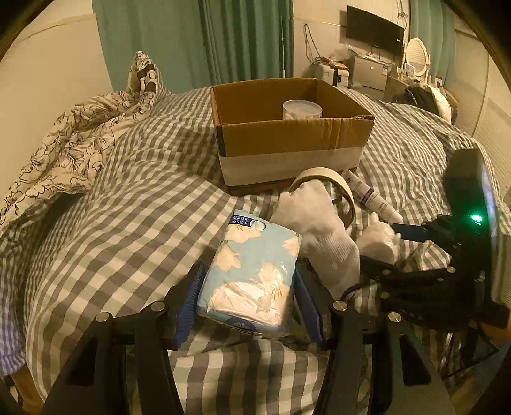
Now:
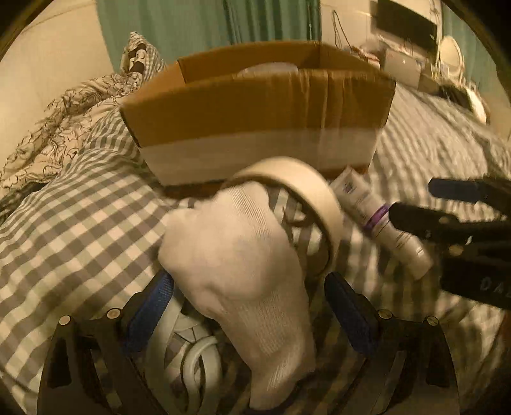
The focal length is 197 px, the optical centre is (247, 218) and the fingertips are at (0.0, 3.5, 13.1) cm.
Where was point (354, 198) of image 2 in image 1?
[353, 186]
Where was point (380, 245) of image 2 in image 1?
[371, 211]
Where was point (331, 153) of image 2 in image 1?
[338, 161]
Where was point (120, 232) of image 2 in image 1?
[223, 216]
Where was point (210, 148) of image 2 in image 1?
[272, 160]
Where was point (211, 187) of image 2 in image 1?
[262, 187]
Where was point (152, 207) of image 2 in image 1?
[232, 200]
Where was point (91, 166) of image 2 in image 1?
[166, 174]
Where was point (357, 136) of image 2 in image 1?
[352, 151]
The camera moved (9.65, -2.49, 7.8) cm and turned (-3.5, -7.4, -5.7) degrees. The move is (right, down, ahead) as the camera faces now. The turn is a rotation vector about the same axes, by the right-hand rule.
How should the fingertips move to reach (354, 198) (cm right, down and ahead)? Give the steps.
Match in image 1: (353, 186)
Lens distortion: too large to triangulate
Estimated depth ≈ 14.8 cm
Right of the camera ≈ 9.0 cm
Down from the camera ≈ -1.7 cm
Offset = (right, down, depth) - fingertips = (9.0, -1.7, 14.8) - (0.0, 3.5, 13.1) = (9.0, -5.2, 1.7) cm
Would closing now pinch that exact spot? no
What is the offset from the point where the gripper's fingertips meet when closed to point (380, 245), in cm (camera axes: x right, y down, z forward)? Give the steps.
Match in image 1: (371, 211)
Lens distortion: too large to triangulate
Estimated depth ≈ 13.0 cm
Right of the camera ≈ 10.6 cm
Down from the camera ≈ 2.1 cm
Offset = (right, down, depth) - fingertips = (10.6, 2.1, 13.0) - (0.0, 3.5, 13.1) = (10.6, -1.4, -0.1) cm
Would closing now pinch that exact spot? no
